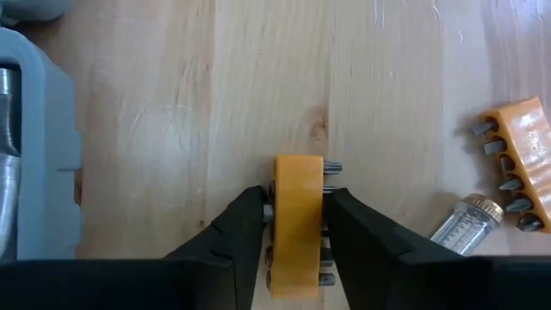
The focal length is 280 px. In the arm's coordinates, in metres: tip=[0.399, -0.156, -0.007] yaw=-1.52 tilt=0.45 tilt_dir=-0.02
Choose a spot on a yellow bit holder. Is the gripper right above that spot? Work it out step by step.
Yellow bit holder: pixel (298, 215)
Where the gripper would land: (301, 200)
Offset right in the picture ~ -0.002 m
Offset up in the picture ~ -0.004 m
Picture right, in the arm's axes = (cos(yaw), sin(yaw)) = (cos(-1.52), sin(-1.52)) = (0.051, -0.999)
Picture up, in the arm's axes = (-sin(yaw), cos(yaw)) = (0.999, 0.051)
Move = offset right * picture right + offset up * picture up = -0.002 * (0.051, -0.999) + (-0.004) * (0.999, 0.051) = (-0.004, 0.002) m
New position = tip + move = (0.399, -0.156) + (-0.004, 0.002) = (0.395, -0.154) m
Distance to move = sqrt((-0.004)**2 + 0.002**2) = 0.004 m
Lined up (within 0.02 m)? 0.004 < 0.02, so yes
